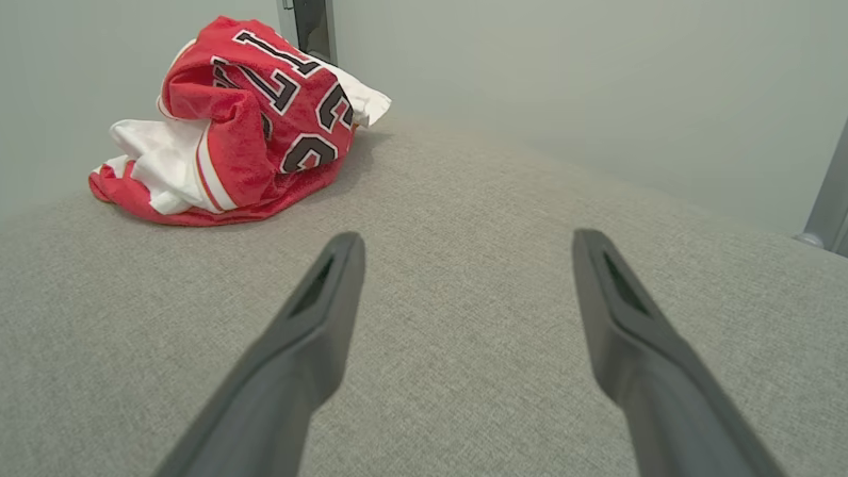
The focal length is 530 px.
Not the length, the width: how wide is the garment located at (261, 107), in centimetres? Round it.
13
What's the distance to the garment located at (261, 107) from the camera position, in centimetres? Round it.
38
